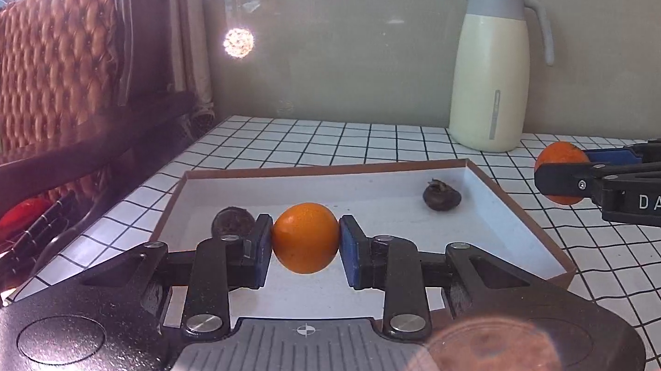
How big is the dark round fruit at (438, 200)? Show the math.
Physical span ≈ 3.3 cm
Opposite edges: (432, 210), (449, 185)
Span in pixels = √((449 - 432)² + (210 - 185)²) = 30 px
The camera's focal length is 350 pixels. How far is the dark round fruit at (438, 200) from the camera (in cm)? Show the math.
Distance from the camera = focal length × physical span / span in pixels = 350 × 3.3 / 30 = 38.5 cm
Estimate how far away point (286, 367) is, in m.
0.050
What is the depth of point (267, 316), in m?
0.240
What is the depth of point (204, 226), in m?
0.350
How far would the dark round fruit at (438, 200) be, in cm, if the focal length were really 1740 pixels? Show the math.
Distance from the camera = focal length × physical span / span in pixels = 1740 × 3.3 / 30 = 191.4 cm
